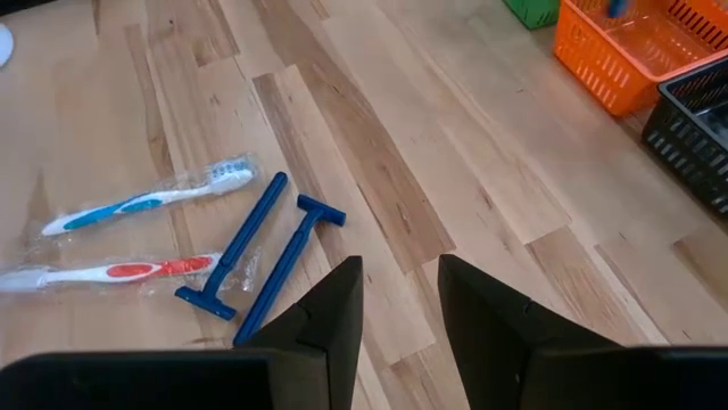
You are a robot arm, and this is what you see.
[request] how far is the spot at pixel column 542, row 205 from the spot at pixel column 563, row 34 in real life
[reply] roughly 16.1 cm
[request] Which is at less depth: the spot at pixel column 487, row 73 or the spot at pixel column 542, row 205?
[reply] the spot at pixel column 542, row 205
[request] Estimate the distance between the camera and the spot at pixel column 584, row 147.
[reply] roughly 30.0 cm
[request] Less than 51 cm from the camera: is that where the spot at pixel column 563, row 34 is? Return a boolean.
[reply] true
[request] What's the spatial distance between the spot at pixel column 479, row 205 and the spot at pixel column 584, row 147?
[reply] roughly 10.6 cm
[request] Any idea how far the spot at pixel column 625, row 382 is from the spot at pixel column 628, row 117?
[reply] roughly 34.6 cm
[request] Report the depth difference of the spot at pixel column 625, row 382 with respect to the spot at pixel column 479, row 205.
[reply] roughly -24.1 cm
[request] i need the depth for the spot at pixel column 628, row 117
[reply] roughly 31.1 cm
